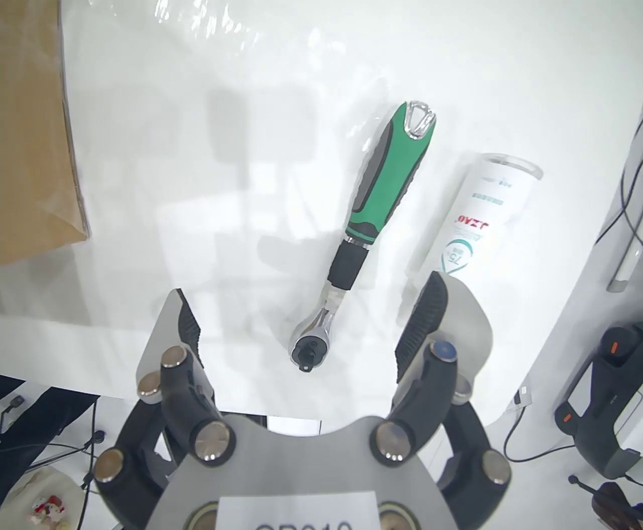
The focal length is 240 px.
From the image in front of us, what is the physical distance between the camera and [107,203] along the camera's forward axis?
0.591ft

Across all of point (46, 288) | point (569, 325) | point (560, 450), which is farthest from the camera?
point (560, 450)

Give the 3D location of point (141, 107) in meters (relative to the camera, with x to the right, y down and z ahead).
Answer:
(-0.117, -0.106, 0.156)

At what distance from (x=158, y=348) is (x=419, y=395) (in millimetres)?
87

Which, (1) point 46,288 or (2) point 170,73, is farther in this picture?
(1) point 46,288

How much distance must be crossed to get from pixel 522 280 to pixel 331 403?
20.8cm

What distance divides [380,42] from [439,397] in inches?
7.42

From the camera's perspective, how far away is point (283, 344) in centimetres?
22.2

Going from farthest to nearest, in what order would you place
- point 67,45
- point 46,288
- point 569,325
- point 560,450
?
1. point 560,450
2. point 569,325
3. point 46,288
4. point 67,45

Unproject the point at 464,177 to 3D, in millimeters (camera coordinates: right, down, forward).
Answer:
(105, -61, 168)

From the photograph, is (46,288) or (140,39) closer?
(140,39)

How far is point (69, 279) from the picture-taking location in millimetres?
203

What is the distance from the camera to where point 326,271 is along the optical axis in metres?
0.196

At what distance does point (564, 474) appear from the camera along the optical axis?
1272 mm

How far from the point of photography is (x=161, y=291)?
0.676 feet

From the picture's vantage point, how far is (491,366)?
0.748 feet

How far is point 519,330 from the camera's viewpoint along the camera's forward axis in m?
0.214

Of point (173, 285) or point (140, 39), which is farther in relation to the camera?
point (173, 285)

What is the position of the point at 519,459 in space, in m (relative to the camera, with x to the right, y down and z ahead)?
(1.087, 1.035, 1.205)

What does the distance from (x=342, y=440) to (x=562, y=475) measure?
2248 mm

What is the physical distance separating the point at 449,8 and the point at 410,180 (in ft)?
0.352

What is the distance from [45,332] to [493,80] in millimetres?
430
